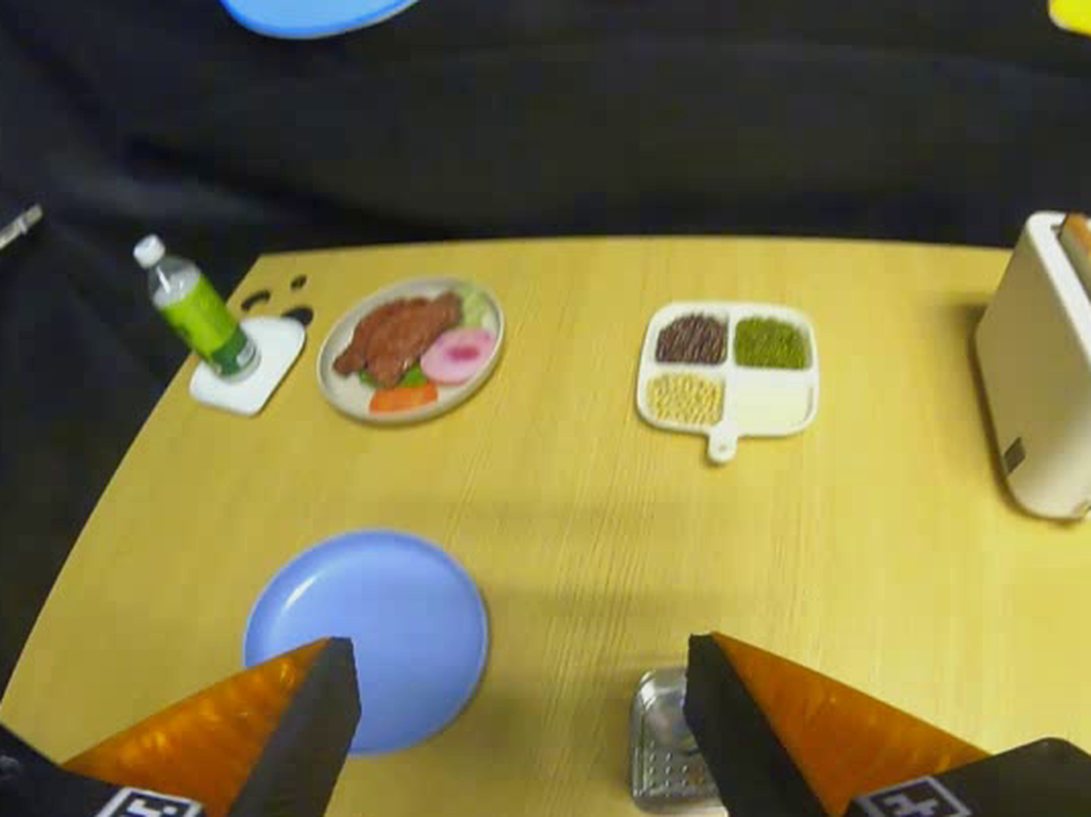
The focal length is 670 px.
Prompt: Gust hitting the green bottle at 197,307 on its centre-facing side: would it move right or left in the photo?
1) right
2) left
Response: 2

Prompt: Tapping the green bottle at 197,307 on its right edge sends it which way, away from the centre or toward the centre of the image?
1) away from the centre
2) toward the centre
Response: 1

